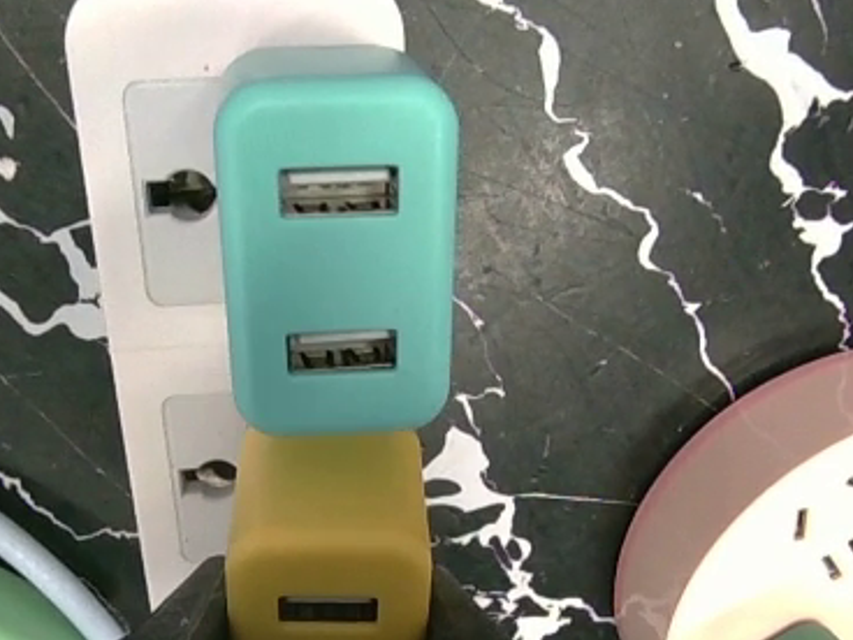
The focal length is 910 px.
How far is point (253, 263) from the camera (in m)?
0.10
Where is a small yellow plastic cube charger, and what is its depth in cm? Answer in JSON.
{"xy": [327, 541], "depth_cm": 11.1}
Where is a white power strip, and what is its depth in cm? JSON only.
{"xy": [812, 502], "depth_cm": 17.5}
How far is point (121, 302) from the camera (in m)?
0.14
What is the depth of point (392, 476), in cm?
11.9
